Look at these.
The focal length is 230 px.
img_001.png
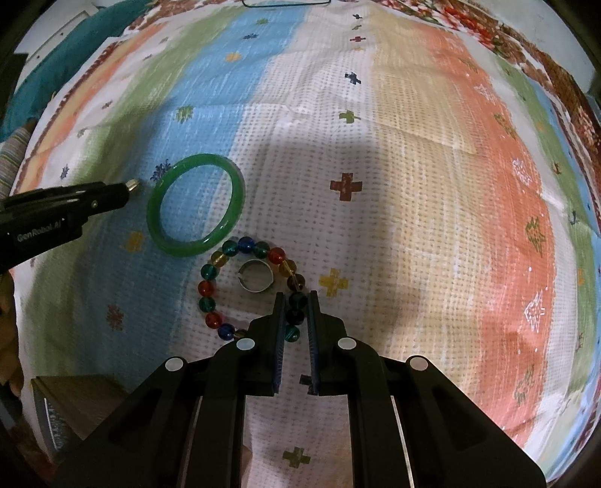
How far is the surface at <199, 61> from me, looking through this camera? 194 millimetres.
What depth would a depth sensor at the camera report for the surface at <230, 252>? 127 millimetres.
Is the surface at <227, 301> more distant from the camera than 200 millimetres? No.
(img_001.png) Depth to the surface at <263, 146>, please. 148 millimetres.
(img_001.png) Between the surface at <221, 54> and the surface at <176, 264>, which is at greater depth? The surface at <221, 54>.
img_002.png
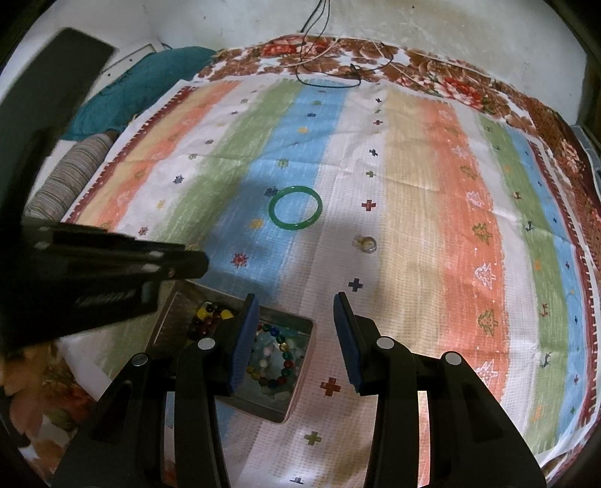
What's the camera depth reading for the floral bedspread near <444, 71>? 502 millimetres.
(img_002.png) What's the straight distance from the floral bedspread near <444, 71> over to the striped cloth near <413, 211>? 670 millimetres.
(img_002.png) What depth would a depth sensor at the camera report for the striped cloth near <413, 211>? 294 millimetres.
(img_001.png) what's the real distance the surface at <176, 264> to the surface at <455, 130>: 244 millimetres.
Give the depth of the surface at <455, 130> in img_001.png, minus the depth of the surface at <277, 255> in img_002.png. -131 millimetres.
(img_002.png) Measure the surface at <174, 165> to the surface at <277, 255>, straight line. 302 millimetres.
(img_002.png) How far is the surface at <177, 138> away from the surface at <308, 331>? 512 millimetres.
